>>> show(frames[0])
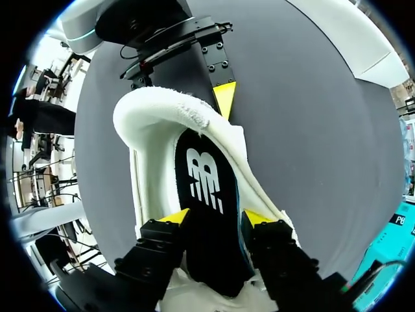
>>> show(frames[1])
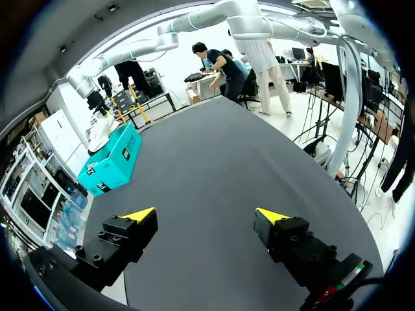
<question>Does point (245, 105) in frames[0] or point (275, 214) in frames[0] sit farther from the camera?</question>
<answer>Point (245, 105) in frames[0].</answer>
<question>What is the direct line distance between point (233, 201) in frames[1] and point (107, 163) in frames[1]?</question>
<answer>Roughly 0.506 m.</answer>
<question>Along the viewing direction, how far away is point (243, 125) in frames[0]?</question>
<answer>Roughly 0.155 m.</answer>
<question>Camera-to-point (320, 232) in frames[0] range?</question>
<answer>Roughly 0.139 m.</answer>
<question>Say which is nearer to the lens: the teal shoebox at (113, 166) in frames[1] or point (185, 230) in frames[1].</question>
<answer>Point (185, 230) in frames[1].</answer>
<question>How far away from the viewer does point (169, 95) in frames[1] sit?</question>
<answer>Roughly 2.800 m.</answer>
